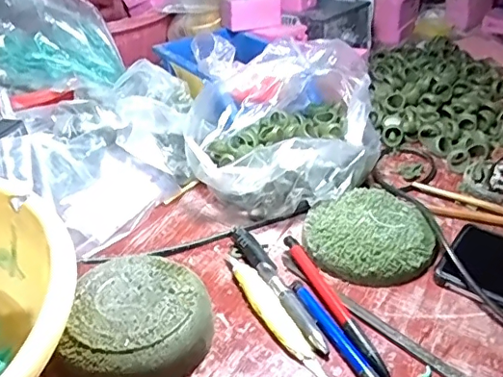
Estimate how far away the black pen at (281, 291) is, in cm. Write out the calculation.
Edges: (236, 228), (326, 355)
Real span parallel to the image plane: about 12.0 cm
Span in the image = sqrt((326 - 236)^2 + (355 - 228)^2) = 156 px
Focal length: about 540 px
Distance from the camera = focal length * real span / span in the image = 540 * 12.0 / 156 = 41.5 cm
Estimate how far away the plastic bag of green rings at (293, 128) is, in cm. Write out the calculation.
Edges: (183, 134), (379, 134)
Real span parallel to the image plane: about 19.3 cm
Span in the image = 379 - 183 = 196 px
Distance from the camera = focal length * real span / span in the image = 540 * 19.3 / 196 = 53.2 cm
